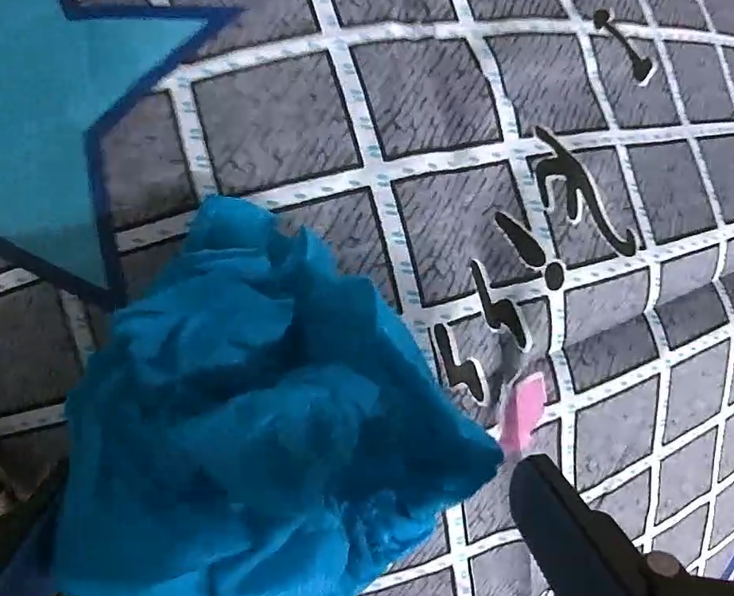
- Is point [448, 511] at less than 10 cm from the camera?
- no
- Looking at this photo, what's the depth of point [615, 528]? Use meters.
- 0.076 m
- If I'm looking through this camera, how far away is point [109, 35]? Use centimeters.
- 10.4 cm
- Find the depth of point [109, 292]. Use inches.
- 4.3 in
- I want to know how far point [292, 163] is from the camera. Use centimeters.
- 11.7 cm
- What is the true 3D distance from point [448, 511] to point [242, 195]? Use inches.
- 4.1 in
